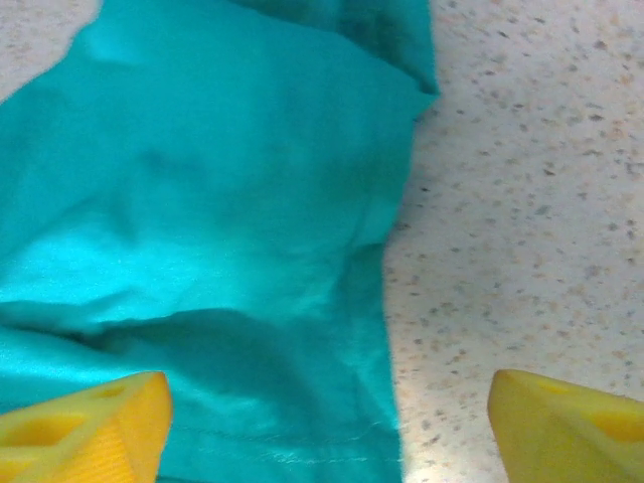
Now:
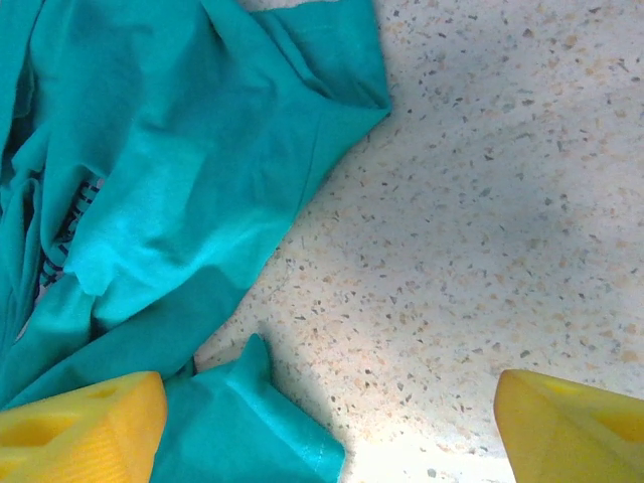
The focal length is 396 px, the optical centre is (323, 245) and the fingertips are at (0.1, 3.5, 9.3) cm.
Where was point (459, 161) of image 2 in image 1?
[515, 173]
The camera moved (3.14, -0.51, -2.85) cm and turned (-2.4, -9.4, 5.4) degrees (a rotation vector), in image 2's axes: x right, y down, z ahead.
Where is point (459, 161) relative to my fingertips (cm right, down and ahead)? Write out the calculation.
In image 1: (515, 173)
Lens distortion: small
Without the rotation = (515, 173) rotated by (2.4, 9.4, -5.4) degrees = (596, 124)
Disparity in x = 596 − 459 = 137 px
Pixels from centre = 596 − 323 = 273 px
Depth = (focal length × move right − pixels from centre × move ahead) / disparity = (396 × 3.14 − 273 × (-2.85)) / 137 = (1243.44 − (-778.05)) / 137 = 2021.49 / 137 = 14.8 cm
Right of the camera = (x − centre x) × depth / focal length = (459 − 323) × 14.8 / 396 = 5.1 cm
Down from the camera = (y − centre y) × depth / focal length = (161 − 245) × 14.8 / 396 = -3.1 cm
From the fingertips = (right, down, depth) − fingertips = (5.1, -3.1, 14.8) − (0.1, 3.5, 9.3) = (5.0, -6.6, 5.5) cm
Would the fingertips close on that exact spot? no
